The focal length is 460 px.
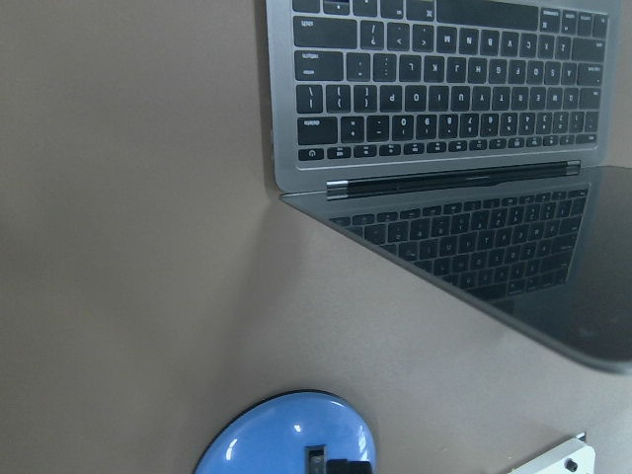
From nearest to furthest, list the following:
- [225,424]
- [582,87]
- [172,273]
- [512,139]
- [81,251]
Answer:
1. [81,251]
2. [172,273]
3. [225,424]
4. [512,139]
5. [582,87]

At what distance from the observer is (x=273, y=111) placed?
0.869 feet

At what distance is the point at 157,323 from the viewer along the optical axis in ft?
0.881

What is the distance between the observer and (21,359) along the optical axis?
24.2 centimetres

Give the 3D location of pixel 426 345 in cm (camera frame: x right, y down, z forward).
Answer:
(8.6, 8.3, 36.3)

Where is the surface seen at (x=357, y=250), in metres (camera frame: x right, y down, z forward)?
(0.029, 0.007, 0.319)

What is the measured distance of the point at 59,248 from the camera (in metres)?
0.239

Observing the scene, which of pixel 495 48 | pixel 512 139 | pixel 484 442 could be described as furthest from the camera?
pixel 484 442

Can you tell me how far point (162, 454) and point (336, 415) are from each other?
0.387ft

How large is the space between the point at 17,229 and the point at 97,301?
0.177 feet

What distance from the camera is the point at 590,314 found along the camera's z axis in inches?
4.88

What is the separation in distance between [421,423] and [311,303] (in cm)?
15.5

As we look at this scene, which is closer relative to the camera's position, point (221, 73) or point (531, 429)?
point (221, 73)

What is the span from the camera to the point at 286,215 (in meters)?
0.290

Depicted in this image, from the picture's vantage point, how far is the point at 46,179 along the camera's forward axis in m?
0.230

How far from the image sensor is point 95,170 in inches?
9.40

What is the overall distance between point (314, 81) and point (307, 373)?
19.3 centimetres

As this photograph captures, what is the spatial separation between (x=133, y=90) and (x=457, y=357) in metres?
0.310

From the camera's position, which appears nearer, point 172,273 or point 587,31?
point 172,273

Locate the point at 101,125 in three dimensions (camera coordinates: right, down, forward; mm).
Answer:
(-111, -59, 236)

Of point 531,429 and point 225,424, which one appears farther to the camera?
point 531,429

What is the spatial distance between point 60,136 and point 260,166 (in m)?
0.105

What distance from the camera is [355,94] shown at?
0.932 ft
